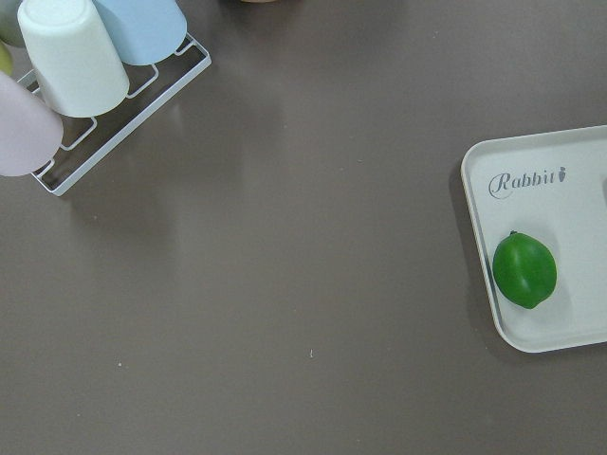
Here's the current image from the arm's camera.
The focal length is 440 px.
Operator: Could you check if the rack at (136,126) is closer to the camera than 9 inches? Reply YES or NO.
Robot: NO
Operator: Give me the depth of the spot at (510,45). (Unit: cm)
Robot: 52.9 centimeters
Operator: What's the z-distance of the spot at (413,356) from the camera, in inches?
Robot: 17.6 inches
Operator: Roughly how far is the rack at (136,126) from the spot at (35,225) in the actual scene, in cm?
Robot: 15.3 centimeters
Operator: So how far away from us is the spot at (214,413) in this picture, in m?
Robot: 0.434 meters
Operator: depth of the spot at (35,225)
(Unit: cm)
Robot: 47.8 centimeters
